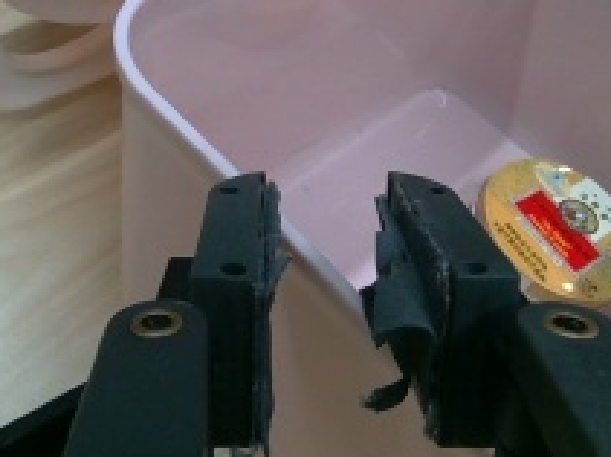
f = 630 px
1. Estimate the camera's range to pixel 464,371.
3 inches
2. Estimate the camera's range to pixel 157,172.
5 inches
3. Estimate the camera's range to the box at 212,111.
8 inches
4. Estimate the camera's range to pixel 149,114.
5 inches
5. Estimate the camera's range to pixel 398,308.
3 inches
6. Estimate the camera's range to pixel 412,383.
3 inches
